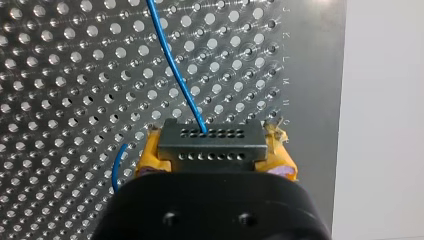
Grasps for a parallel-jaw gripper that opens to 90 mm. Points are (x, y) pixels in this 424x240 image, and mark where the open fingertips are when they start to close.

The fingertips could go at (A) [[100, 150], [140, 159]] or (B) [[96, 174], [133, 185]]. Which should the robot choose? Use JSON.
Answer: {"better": "B", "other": "slips"}

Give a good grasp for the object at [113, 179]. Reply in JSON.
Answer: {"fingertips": [[103, 161], [131, 167]]}

